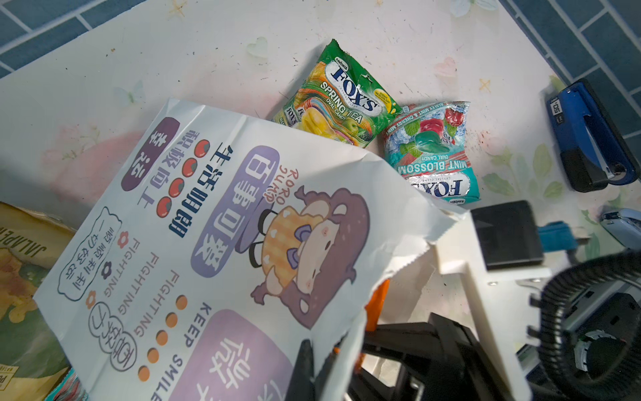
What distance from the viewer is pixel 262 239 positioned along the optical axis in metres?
0.127

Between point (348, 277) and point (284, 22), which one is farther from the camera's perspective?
point (284, 22)

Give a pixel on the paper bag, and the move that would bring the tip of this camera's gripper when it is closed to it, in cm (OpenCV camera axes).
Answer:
[208,226], offset (-6.5, -4.6, 4.7)

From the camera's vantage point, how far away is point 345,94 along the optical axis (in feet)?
0.983

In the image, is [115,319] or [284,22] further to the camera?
[284,22]

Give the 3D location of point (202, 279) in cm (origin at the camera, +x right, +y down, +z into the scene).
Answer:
(-6.4, 3.3, 13.0)

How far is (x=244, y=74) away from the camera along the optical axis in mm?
330

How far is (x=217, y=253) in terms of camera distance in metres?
0.133

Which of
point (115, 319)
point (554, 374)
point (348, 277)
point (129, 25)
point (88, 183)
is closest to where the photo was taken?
point (348, 277)

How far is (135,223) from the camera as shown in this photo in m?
0.161

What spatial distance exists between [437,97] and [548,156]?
0.648ft

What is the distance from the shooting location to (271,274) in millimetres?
118

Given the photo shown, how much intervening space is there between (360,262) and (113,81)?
0.420 meters

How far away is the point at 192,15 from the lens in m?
0.334

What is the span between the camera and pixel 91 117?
307mm

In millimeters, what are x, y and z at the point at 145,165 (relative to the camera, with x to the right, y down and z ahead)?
(-131, -38, 177)

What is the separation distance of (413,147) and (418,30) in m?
0.212

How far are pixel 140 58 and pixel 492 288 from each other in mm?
466
